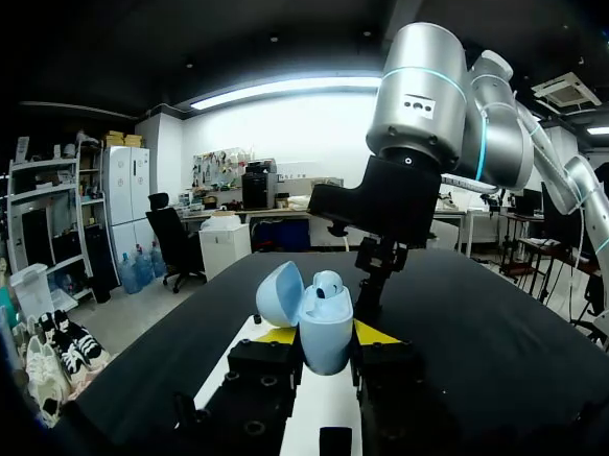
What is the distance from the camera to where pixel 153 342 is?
23.9 centimetres

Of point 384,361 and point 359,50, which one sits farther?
point 359,50

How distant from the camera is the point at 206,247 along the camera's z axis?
2.194 meters

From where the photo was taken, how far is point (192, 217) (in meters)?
2.850

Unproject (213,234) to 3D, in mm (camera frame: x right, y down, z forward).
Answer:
(-940, 56, 2141)

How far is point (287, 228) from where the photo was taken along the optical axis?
2823 millimetres

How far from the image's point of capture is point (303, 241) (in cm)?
291.0

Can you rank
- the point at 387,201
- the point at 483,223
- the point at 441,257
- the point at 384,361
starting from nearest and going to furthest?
the point at 384,361 < the point at 387,201 < the point at 441,257 < the point at 483,223

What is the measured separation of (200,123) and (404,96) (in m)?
4.090

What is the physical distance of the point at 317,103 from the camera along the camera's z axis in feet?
9.568

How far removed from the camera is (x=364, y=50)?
2185mm

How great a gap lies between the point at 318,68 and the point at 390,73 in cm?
302.1

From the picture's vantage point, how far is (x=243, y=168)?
3200 mm

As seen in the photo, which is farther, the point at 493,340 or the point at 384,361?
the point at 493,340

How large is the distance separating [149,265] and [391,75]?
312.4 cm

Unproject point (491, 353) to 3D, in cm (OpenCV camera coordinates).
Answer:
(22.6, 15.5, 16.4)

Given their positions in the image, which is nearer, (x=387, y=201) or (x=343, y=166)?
(x=387, y=201)

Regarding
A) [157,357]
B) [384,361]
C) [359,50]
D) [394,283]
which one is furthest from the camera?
[359,50]

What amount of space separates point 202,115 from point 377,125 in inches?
162.13

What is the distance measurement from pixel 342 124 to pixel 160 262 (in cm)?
318.5

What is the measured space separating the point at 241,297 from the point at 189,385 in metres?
0.227

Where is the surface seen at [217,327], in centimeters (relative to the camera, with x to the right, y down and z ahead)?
(-13.7, 14.9, 29.7)

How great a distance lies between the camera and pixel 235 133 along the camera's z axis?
10.455 ft
